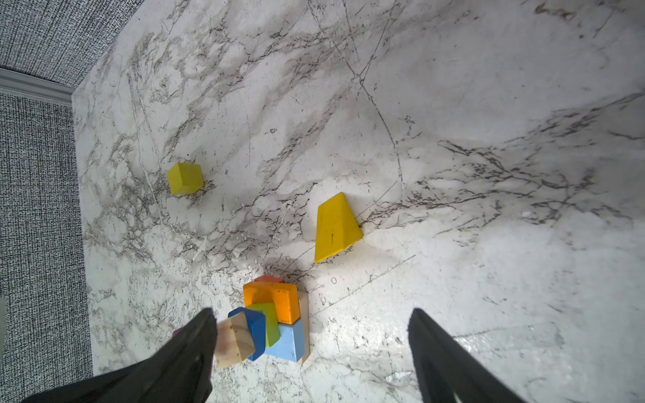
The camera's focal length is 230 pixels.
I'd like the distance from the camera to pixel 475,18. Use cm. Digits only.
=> 15
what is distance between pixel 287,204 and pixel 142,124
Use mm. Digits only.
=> 334
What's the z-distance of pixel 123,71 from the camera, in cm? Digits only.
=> 43
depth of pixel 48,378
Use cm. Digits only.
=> 54
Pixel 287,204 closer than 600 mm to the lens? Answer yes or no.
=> Yes
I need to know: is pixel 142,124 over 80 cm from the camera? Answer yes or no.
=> No
